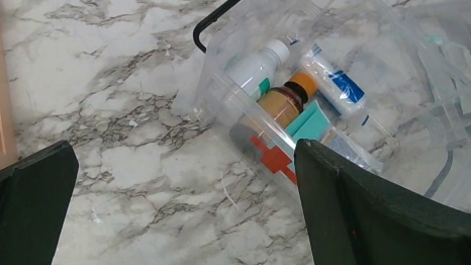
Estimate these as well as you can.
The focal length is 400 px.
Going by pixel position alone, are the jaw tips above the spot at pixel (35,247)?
yes
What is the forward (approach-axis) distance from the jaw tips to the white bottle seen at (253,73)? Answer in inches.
7.3
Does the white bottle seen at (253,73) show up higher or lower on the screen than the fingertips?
higher
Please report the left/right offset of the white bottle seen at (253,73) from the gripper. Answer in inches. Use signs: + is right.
2.2
